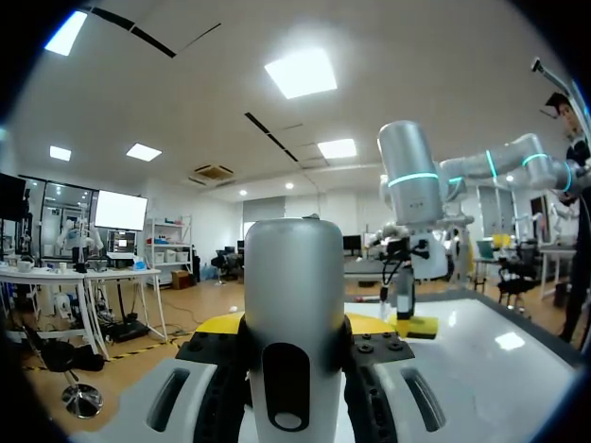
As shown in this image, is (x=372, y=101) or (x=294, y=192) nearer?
(x=372, y=101)

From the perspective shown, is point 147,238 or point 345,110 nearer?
point 345,110

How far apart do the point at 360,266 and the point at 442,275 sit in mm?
1741

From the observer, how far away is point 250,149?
3290 millimetres

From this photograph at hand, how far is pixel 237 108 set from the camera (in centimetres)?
214.7

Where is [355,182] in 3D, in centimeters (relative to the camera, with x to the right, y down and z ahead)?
(149.0, -98.2, 481.6)

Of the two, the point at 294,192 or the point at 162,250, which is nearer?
the point at 162,250

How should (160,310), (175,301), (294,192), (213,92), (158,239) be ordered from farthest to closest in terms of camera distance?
(294,192) > (158,239) > (175,301) > (213,92) > (160,310)

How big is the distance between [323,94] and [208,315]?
10.533 feet

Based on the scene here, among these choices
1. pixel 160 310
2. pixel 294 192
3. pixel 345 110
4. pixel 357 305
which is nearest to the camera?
pixel 357 305

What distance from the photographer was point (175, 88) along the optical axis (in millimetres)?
1563

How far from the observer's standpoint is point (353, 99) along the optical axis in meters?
2.029

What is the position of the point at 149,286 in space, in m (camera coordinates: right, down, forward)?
(-3.274, 1.421, 3.439)

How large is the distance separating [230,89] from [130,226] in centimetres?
181.9

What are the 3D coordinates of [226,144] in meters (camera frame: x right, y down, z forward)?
(-1.139, -1.287, 2.999)

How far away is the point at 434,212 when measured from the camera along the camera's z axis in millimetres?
274

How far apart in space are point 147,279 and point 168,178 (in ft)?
8.115

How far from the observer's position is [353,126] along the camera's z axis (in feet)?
8.526

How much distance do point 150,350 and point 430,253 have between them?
2.113m

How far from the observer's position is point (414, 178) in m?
0.283

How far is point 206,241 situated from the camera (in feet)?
17.207

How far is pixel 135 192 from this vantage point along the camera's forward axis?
12.757 feet

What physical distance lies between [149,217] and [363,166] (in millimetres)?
4923
